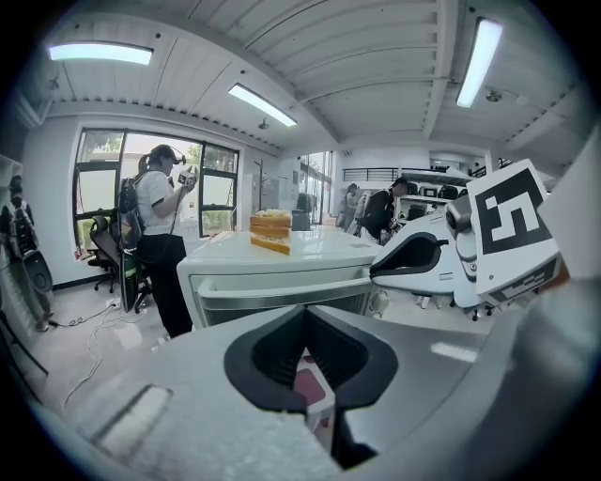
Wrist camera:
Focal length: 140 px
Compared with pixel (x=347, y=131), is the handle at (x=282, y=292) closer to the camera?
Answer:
yes
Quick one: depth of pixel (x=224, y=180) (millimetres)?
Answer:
3036
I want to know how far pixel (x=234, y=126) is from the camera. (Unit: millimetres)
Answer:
2467
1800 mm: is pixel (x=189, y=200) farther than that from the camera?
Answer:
yes
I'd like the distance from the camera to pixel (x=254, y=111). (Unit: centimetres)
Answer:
201.3
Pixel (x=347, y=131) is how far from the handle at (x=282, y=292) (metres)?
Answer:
3.545
